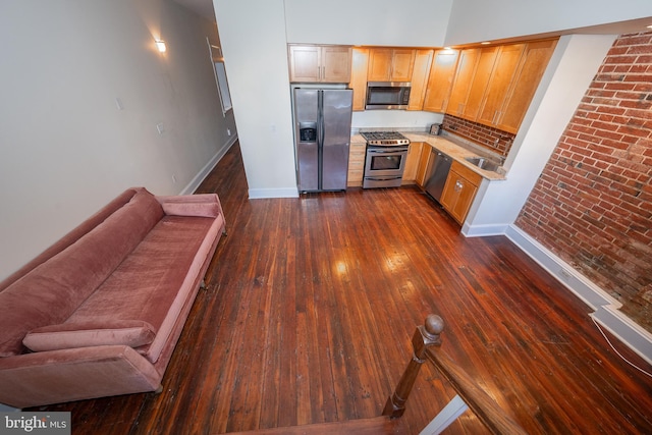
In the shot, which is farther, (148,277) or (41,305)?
(148,277)

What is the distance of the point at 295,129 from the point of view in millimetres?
3652

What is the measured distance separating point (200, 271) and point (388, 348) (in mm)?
1809

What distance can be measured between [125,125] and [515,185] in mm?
4643

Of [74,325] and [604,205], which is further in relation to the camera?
[604,205]

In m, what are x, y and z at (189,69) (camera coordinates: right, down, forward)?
(-2.54, -2.76, 4.38)

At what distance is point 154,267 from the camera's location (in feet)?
6.72

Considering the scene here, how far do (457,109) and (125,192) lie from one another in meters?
4.56

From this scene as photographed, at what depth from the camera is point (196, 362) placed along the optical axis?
179 centimetres

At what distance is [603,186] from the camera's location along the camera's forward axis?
2191mm

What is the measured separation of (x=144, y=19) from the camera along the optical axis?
309 cm

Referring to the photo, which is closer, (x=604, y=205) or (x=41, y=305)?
(x=41, y=305)

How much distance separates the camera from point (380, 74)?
3.76m

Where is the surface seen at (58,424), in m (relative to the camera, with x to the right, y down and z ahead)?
(-1.64, 1.27, 1.44)

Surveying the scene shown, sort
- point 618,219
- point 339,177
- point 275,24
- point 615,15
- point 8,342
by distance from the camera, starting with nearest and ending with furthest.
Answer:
point 8,342
point 615,15
point 618,219
point 275,24
point 339,177

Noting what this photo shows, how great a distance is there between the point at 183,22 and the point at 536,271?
6598mm

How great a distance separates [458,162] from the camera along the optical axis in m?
3.21

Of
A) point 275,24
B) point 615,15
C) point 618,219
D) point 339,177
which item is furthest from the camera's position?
point 339,177

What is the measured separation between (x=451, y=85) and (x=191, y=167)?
15.2ft

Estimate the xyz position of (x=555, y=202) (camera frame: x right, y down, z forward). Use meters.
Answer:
(2.57, -0.17, 2.62)

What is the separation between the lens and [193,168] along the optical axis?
14.2 ft

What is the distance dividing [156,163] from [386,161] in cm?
352

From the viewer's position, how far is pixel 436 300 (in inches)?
90.8
